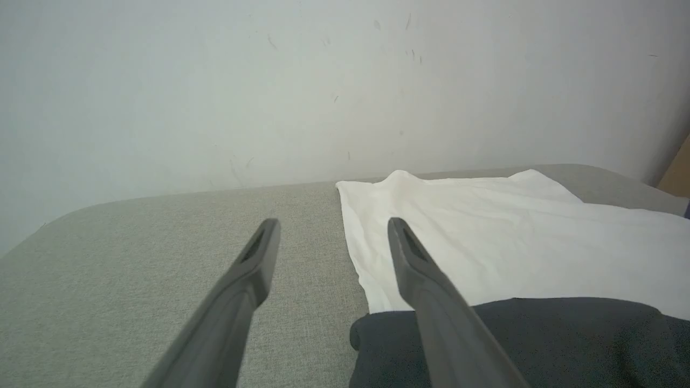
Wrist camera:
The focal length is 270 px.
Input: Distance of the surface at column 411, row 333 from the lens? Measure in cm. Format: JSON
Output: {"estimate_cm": 17.5}
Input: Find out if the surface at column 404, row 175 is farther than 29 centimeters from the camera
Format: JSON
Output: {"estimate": true}
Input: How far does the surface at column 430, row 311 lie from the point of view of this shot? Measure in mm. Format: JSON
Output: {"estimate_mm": 67}
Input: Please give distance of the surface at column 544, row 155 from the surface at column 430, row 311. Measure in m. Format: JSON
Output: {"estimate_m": 0.862}
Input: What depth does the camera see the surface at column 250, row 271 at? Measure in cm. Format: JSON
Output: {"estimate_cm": 7.8}
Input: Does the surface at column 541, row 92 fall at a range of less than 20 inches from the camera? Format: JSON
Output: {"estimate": false}
